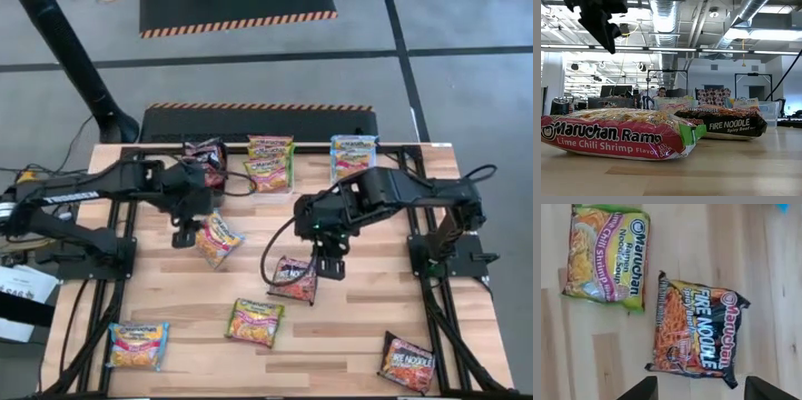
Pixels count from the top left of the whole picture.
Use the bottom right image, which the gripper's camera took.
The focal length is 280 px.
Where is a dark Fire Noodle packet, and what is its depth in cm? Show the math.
Pixel: (696, 329)
Edge pixels: (690, 376), (705, 285)
Span in pixels = √((705 - 690)² + (376 - 285)²) = 92 px
Real span ≈ 11.5 cm
Depth = focal length · real span / span in pixels = 280 · 11.5 / 92 = 35.0 cm
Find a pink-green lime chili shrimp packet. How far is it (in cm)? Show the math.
Pixel: (606, 253)
Edge pixels: (603, 302), (614, 206)
Span in pixels = √((614 - 603)² + (302 - 206)²) = 97 px
Real span ≈ 12.8 cm
Depth = focal length · real span / span in pixels = 280 · 12.8 / 97 = 36.9 cm
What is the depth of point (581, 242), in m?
0.36
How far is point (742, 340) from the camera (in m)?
0.38
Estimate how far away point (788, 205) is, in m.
0.37
